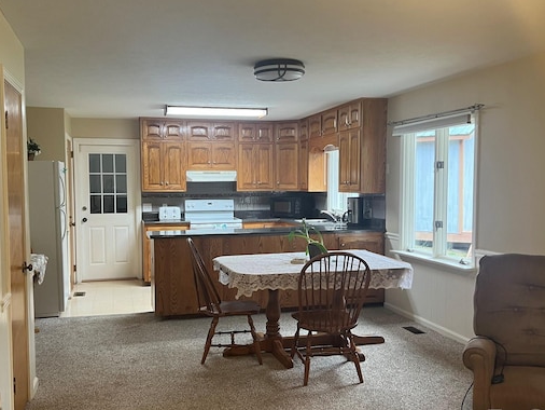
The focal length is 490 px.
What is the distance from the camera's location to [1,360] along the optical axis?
7.43 feet

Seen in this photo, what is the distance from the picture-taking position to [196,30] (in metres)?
2.83

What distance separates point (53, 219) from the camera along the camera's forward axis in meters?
4.94

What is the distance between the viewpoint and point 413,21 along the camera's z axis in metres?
2.73

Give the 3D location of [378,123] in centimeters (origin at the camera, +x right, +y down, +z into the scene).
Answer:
(113, -86, 532)

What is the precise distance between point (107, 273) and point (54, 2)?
5.06m

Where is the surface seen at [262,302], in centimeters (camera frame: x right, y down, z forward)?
(-11, 103, 521)

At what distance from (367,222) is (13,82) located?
13.2ft

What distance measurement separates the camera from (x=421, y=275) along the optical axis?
15.8 ft

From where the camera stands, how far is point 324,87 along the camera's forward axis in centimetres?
465

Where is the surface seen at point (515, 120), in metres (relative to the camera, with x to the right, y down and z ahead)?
(1.78, -0.62, 3.70)

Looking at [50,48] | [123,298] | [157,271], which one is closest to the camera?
[50,48]

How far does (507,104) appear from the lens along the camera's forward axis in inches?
148

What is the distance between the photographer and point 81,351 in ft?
13.1

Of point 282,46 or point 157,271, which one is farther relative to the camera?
point 157,271

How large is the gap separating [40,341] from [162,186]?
2.97 meters

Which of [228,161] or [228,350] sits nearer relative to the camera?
[228,350]

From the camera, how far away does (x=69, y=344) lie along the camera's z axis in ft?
13.6

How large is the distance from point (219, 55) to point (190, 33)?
52cm

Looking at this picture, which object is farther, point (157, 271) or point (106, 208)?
point (106, 208)

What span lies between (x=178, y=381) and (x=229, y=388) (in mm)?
390

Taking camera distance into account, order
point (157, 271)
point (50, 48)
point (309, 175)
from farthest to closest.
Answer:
point (309, 175), point (157, 271), point (50, 48)

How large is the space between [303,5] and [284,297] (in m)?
3.38
